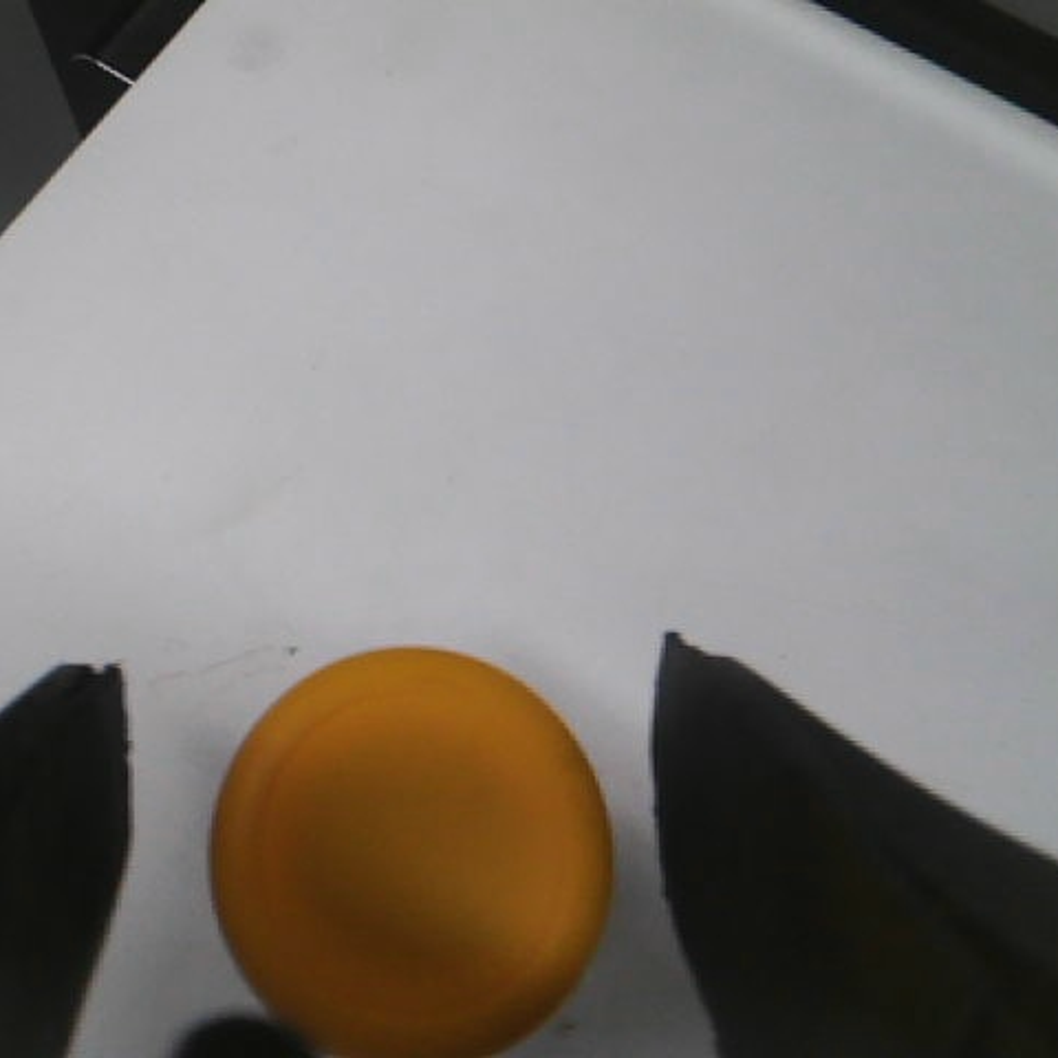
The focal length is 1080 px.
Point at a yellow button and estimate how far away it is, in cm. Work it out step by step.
Pixel: (413, 843)
Edges: (212, 853), (609, 853)
Size in the image = 609 - 212 = 397 px
True size ≈ 3.8 cm
Depth = focal length · true size / size in the image = 1080 · 3.8 / 397 = 10.3 cm
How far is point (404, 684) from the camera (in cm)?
10.8
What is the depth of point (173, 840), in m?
0.174
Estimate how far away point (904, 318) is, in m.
0.207
